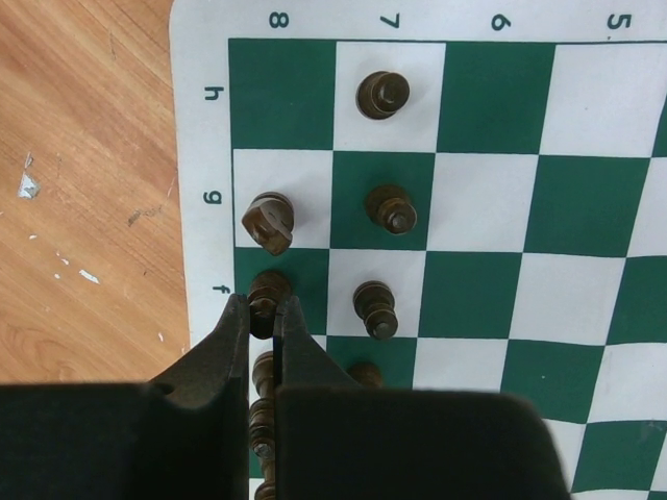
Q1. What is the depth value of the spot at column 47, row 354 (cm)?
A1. 18.2 cm.

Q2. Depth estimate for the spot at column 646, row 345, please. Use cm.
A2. 19.6 cm.

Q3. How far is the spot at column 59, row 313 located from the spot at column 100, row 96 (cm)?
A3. 9.1 cm.

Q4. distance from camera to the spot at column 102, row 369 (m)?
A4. 0.186 m.

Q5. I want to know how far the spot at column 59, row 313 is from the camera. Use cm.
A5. 17.7 cm.

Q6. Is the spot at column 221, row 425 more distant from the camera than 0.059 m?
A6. No.

